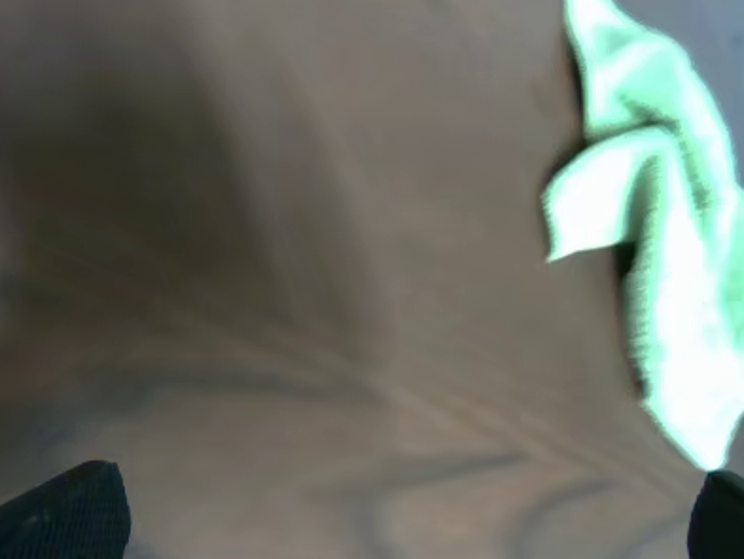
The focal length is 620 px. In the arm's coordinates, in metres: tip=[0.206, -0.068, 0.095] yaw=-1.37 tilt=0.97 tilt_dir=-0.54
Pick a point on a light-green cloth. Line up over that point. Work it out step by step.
Light-green cloth: at (646, 190)
Where the gripper would land: (131, 452)
Gap right in the image ≈ 0.269 m
Gap up in the image ≈ 0.136 m
Image right, in the arm's axes = (cos(yaw), sin(yaw)) = (cos(-1.37), sin(-1.37)) = (0.199, -0.980)
Image up, in the arm's axes = (-sin(yaw), cos(yaw)) = (0.980, 0.199)
Move = gap right * image right + gap up * image up = 0.269 * (0.199, -0.980) + 0.136 * (0.980, 0.199) = (0.187, -0.237) m
Target = tip + move = (0.206, -0.068) + (0.187, -0.237) = (0.393, -0.305) m
Distance to move = sqrt(0.187^2 + (-0.237)^2) = 0.302 m
Lined up to begin with (within 0.02 m)? 0.302 >= 0.02, so no
